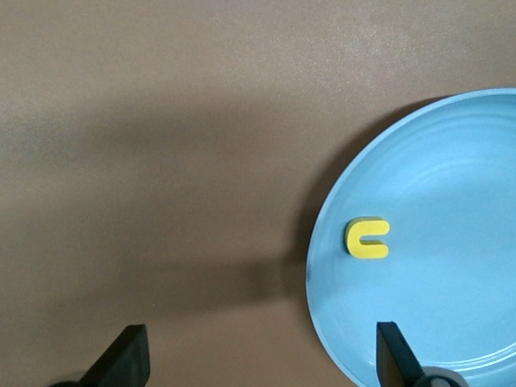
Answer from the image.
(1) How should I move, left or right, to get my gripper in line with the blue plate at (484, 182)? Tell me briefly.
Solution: Right, that's it.
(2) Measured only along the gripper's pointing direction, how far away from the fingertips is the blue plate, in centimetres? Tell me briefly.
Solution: Approximately 6.5 centimeters.
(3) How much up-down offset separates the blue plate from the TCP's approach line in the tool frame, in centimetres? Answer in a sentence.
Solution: Nudge it 5.6 centimeters up.
